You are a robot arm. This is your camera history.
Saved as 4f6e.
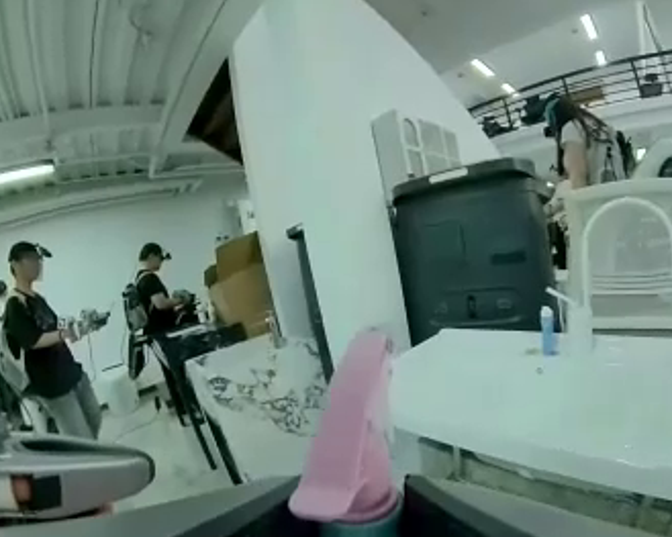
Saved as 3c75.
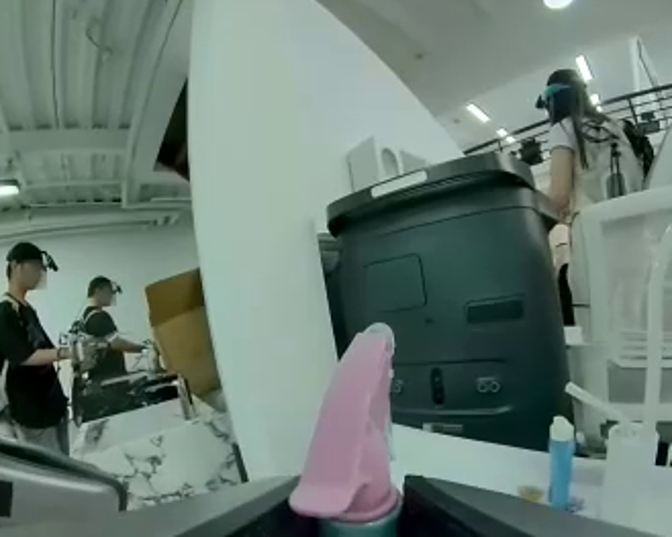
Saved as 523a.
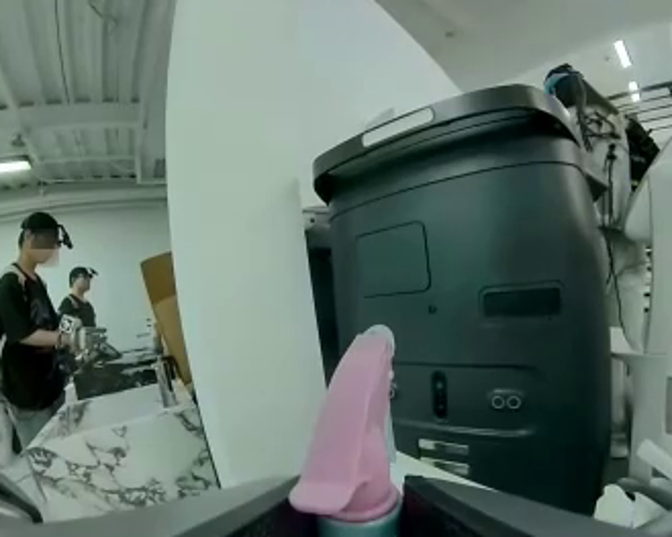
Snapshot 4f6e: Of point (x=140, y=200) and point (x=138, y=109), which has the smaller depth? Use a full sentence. Of point (x=138, y=109) and point (x=140, y=200), the one nearer the lens is point (x=138, y=109).
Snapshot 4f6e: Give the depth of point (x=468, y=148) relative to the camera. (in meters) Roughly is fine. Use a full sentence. The estimated depth of point (x=468, y=148) from the camera is 3.2 metres.
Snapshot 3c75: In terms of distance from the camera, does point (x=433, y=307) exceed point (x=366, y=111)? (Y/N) N
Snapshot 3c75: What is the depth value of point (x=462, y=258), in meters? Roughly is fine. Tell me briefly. The picture puts point (x=462, y=258) at a depth of 0.6 metres.
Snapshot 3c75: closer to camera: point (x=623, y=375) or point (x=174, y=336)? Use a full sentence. Of point (x=623, y=375) and point (x=174, y=336), the shallower in depth is point (x=623, y=375).
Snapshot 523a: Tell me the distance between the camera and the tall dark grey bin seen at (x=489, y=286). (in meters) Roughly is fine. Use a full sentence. Relative to the camera, the tall dark grey bin seen at (x=489, y=286) sits at a depth of 0.4 metres.
